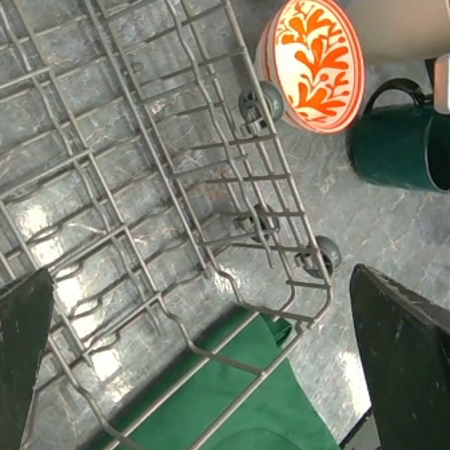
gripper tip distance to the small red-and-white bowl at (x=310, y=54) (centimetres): 38
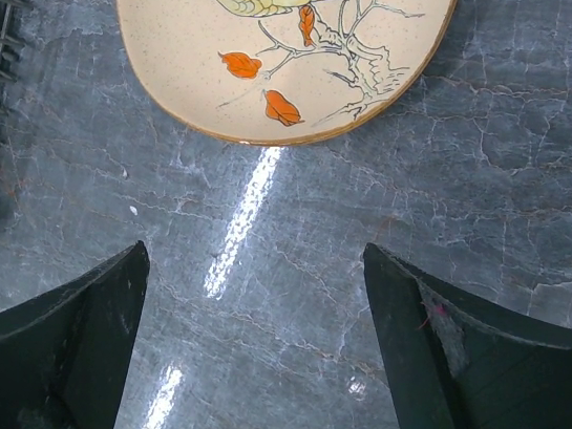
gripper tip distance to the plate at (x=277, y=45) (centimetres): 13
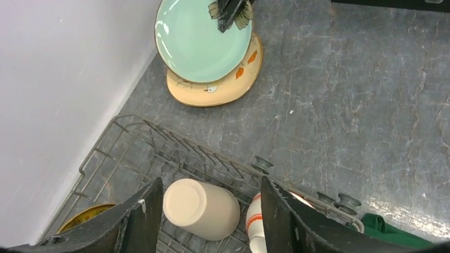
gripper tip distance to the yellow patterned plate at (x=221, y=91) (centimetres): 44
